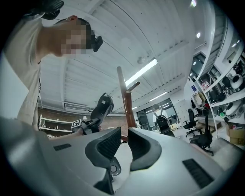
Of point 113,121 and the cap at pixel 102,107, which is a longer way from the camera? point 113,121
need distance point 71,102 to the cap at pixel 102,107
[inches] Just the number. 130.0
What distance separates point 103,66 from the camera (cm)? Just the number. 139.4
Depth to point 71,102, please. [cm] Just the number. 247.2
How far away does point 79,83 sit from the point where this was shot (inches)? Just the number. 65.6
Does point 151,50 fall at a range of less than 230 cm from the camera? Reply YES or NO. YES
